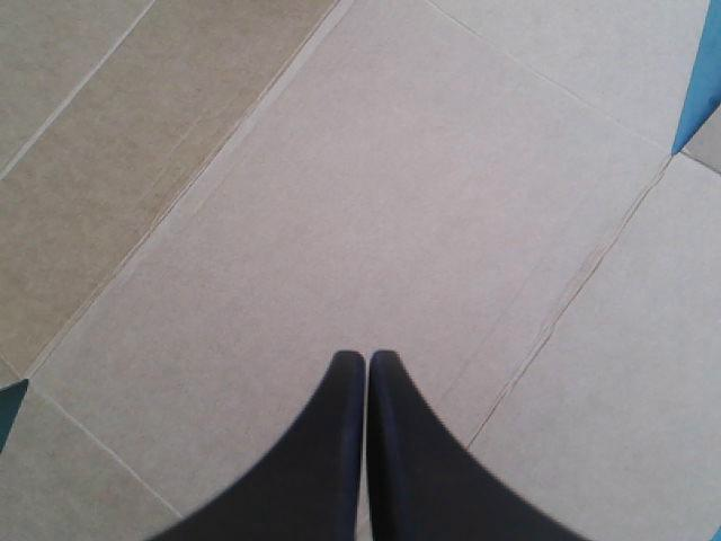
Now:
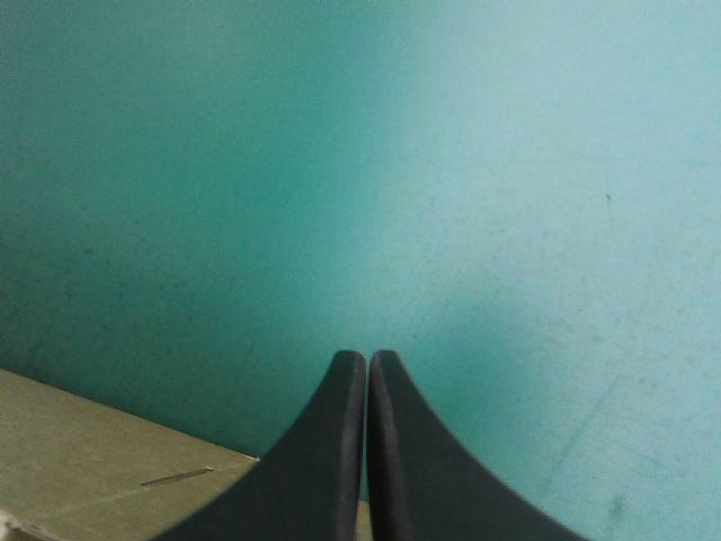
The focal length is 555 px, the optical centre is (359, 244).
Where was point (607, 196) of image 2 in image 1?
out of view
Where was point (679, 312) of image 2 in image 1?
out of view
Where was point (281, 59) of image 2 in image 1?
out of view
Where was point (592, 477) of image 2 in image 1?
out of view
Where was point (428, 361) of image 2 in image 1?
out of view
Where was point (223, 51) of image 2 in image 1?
out of view
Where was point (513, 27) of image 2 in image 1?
out of view
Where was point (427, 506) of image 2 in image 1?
on the gripper
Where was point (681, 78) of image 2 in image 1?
out of view
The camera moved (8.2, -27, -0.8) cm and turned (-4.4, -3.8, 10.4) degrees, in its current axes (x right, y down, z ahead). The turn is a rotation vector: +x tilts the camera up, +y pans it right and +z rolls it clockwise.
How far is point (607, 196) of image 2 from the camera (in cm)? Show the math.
Same point in image 1: out of view, so can't triangulate
Depth by eye ~ 27.4 cm
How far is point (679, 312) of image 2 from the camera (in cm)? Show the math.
Same point in image 1: out of view, so can't triangulate
Depth by eye ~ 26.0 cm
